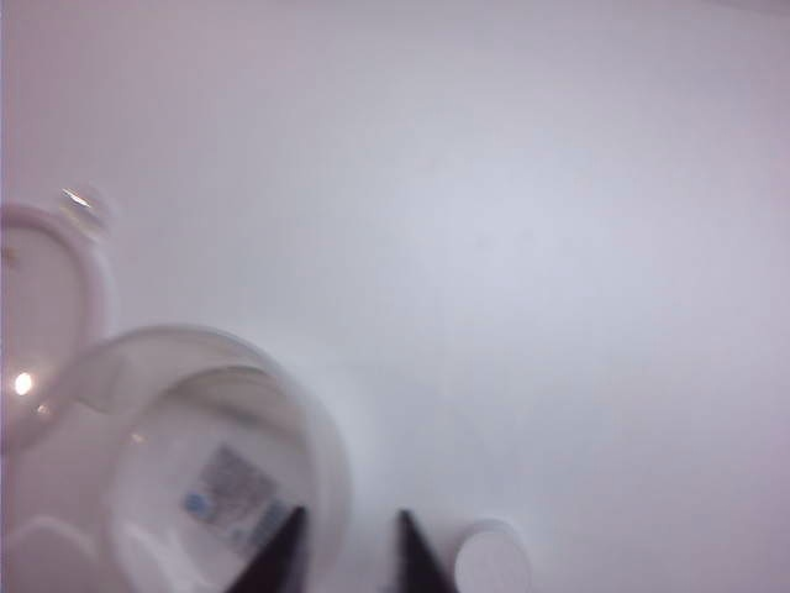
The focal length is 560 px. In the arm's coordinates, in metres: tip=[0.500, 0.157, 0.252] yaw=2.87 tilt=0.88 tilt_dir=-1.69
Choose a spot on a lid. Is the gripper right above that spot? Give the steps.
Lid: pixel (53, 283)
Going straight down, the gripper lands at: (461, 492)
Gap right in the image ≈ -0.260 m
Gap up in the image ≈ 0.120 m
Image right, in the arm's axes = (cos(yaw), sin(yaw)) = (cos(2.87), sin(2.87)) = (-0.963, 0.268)
Image up, in the arm's axes = (-sin(yaw), cos(yaw)) = (-0.268, -0.963)
Move = gap right · image right + gap up · image up = -0.260 · (-0.963, 0.268) + 0.120 · (-0.268, -0.963) = (0.218, -0.185) m
Target = tip + move = (0.500, 0.157) + (0.218, -0.185) = (0.718, -0.028) m
Length of the move = √(0.218² + (-0.185)²) = 0.286 m
Lined up (within 0.02 m)? 0.286 ≥ 0.02, so no
